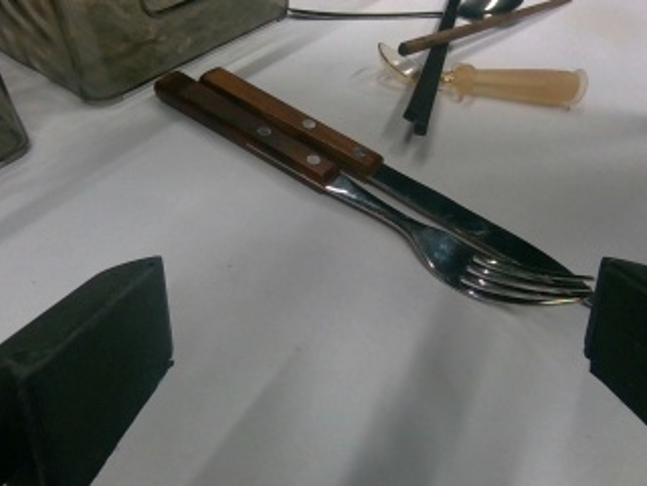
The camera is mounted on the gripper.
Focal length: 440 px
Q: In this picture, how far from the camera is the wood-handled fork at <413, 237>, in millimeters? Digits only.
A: 173
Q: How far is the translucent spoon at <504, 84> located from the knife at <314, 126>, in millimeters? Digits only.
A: 129
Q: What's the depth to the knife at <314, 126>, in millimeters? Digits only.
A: 199
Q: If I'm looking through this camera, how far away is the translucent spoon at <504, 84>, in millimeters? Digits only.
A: 253
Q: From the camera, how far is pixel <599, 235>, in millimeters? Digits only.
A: 193
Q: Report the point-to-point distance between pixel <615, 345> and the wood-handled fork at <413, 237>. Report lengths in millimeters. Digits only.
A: 104
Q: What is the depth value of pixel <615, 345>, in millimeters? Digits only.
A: 72
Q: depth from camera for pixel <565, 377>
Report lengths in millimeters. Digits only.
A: 147
